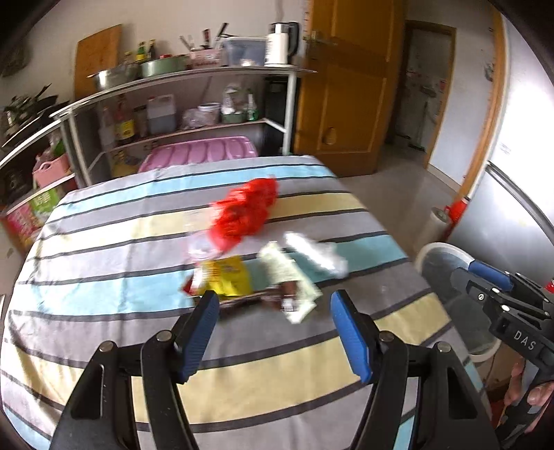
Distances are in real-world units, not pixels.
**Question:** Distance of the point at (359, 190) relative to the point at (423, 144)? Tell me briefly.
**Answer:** About 8.7 ft apart.

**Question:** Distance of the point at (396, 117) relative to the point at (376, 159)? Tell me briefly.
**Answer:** About 5.1 ft apart.

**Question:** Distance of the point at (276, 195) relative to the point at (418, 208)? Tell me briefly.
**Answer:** About 4.9 ft apart.

